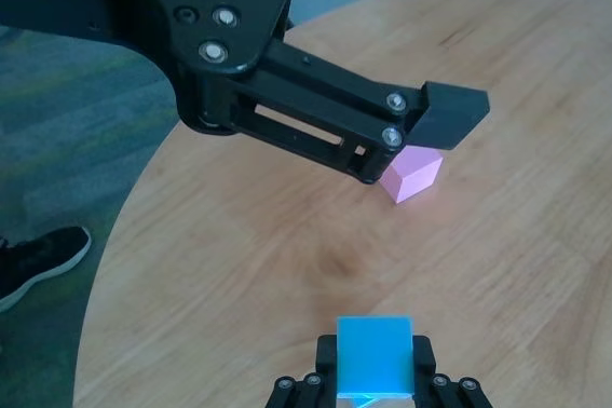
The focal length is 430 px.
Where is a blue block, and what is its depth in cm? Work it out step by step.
Location: (375, 343)
Opposite edges: (375, 316), (375, 400)
Span in pixels = 400 - 316 = 84 px
True span ≈ 3.0 cm
Depth = focal length * true span / span in pixels = 430 * 3.0 / 84 = 15.4 cm
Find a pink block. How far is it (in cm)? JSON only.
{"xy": [411, 173], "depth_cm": 25.3}
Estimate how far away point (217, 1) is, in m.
0.09
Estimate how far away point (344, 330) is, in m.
0.16
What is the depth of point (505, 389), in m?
0.23
